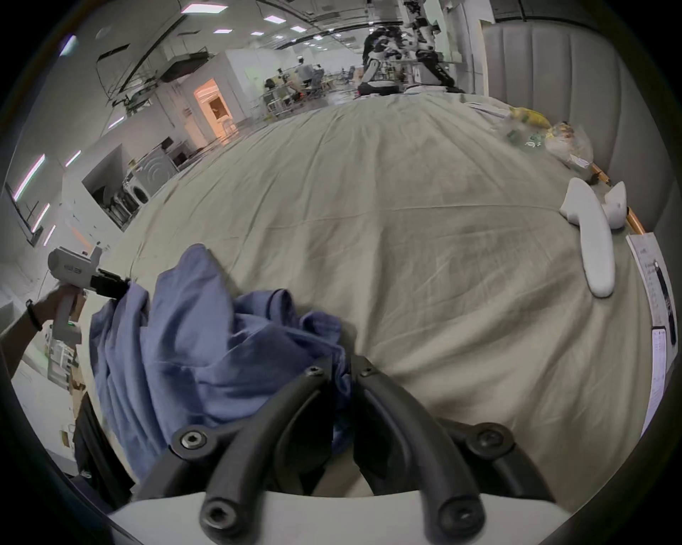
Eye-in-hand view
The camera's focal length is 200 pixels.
foreground pick, the surface at (324, 285) vs the surface at (455, 304) - the surface at (455, 304)
sensor-to-surface at (499, 313) distance - 10.2 cm
range the surface at (175, 251) to the surface at (499, 313) - 40.7 cm
straight-line distance the surface at (422, 106) to the surface at (405, 248) - 50.9 cm
the surface at (422, 106) farther than the surface at (175, 251) by - 12.9 cm
